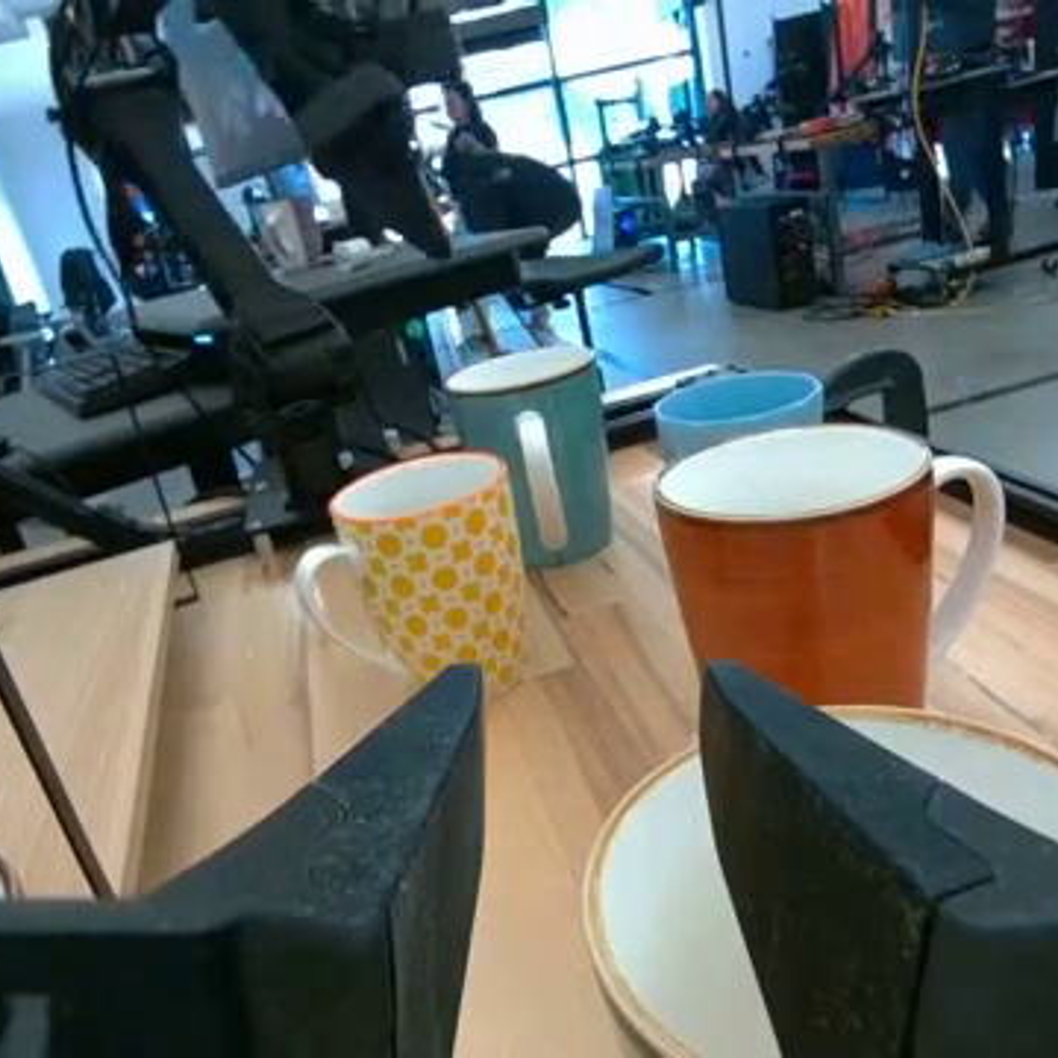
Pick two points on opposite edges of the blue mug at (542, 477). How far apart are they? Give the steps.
Real size ~ 12.9 cm
Edge pixels: (518, 355), (559, 562)
Size in pixels = sqrt((559 - 518)**2 + (562 - 355)**2) = 211 px
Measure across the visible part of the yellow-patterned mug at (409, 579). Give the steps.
Real size ~ 10.8 cm
Edge pixels: (409, 462), (409, 674)
Size in pixels = 674 - 462 = 212 px
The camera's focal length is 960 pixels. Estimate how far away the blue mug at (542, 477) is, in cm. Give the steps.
Depth = focal length * real size / size in pixels = 960 * 12.9 / 211 = 58.7 cm
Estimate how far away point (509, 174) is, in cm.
232.2
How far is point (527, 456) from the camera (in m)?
0.546
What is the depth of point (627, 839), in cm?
17.9
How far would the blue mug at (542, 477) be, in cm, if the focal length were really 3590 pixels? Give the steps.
Depth = focal length * real size / size in pixels = 3590 * 12.9 / 211 = 219.5 cm
